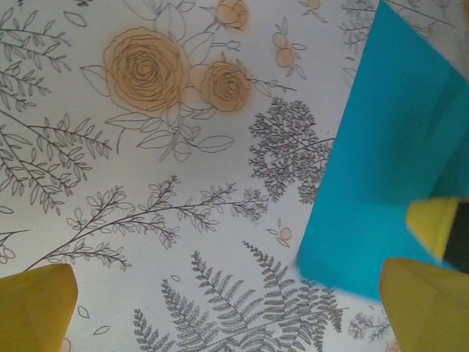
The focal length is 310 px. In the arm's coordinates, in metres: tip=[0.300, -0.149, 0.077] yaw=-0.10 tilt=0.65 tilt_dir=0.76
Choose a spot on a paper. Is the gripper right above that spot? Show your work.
Paper: at (403, 126)
Spot straight below the gripper: (170, 238)
Offset right in the picture ≈ 0.174 m
Offset up in the picture ≈ 0.063 m
Picture right, in the arm's axes = (cos(yaw), sin(yaw)) = (cos(-0.10), sin(-0.10)) = (0.995, -0.100)
Picture up, in the arm's axes = (-sin(yaw), cos(yaw)) = (0.100, 0.995)
Move = offset right × picture right + offset up × picture up = 0.174 × (0.995, -0.100) + 0.063 × (0.100, 0.995) = (0.179, 0.045) m
Target = tip + move = (0.300, -0.149) + (0.179, 0.045) = (0.479, -0.104) m
Length of the move = √(0.179² + 0.045²) = 0.185 m
Lined up (within 0.02 m)? 0.185 ≥ 0.02, so no
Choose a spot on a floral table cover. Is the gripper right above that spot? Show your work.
Floral table cover: at (154, 116)
Spot straight below the gripper: (170, 238)
Offset right in the picture ≈ -0.007 m
Offset up in the picture ≈ 0.060 m
Picture right, in the arm's axes = (cos(yaw), sin(yaw)) = (cos(-0.10), sin(-0.10)) = (0.995, -0.100)
Picture up, in the arm's axes = (-sin(yaw), cos(yaw)) = (0.100, 0.995)
Move = offset right × picture right + offset up × picture up = -0.007 × (0.995, -0.100) + 0.060 × (0.100, 0.995) = (-0.001, 0.060) m
Target = tip + move = (0.300, -0.149) + (-0.001, 0.060) = (0.299, -0.089) m
Length of the move = √((-0.001)² + 0.060²) = 0.060 m
Lined up (within 0.02 m)? 0.060 ≥ 0.02, so no
